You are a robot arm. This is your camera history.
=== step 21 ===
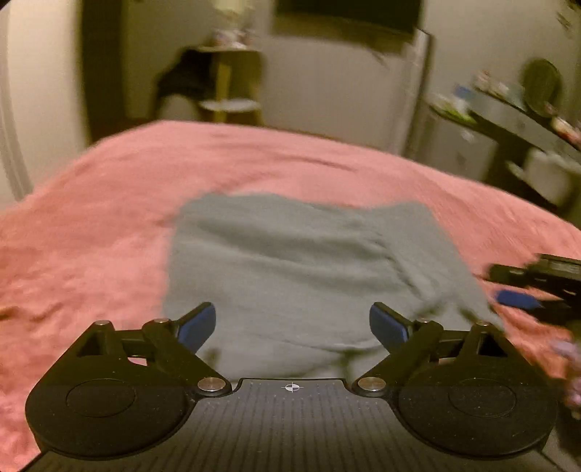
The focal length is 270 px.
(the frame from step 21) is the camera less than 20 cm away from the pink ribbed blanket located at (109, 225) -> no
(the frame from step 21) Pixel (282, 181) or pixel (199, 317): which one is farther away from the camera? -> pixel (282, 181)
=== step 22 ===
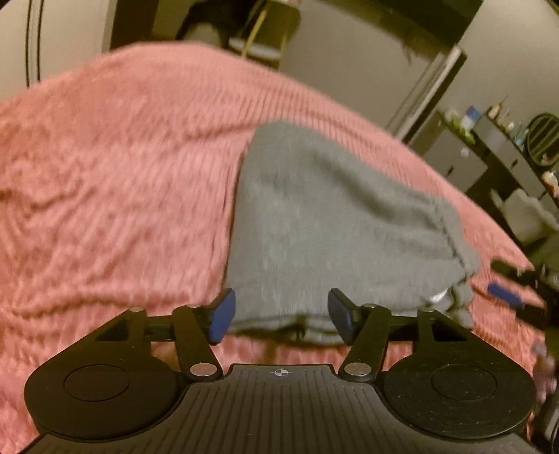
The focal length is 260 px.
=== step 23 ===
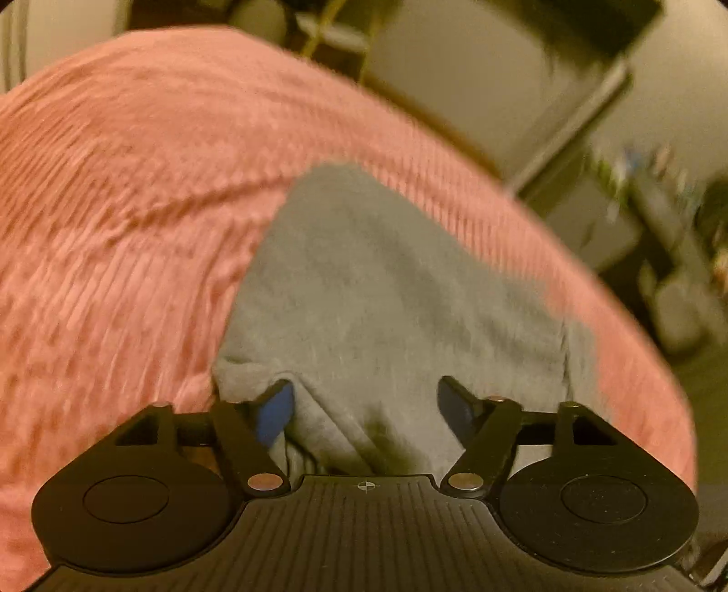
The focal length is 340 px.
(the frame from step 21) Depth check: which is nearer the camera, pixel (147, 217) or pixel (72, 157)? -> pixel (147, 217)
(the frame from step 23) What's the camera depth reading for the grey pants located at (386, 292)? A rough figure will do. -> around 25 cm
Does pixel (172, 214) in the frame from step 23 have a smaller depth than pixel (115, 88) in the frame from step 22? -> yes
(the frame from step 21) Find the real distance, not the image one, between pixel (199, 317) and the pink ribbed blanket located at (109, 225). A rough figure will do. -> around 34 cm
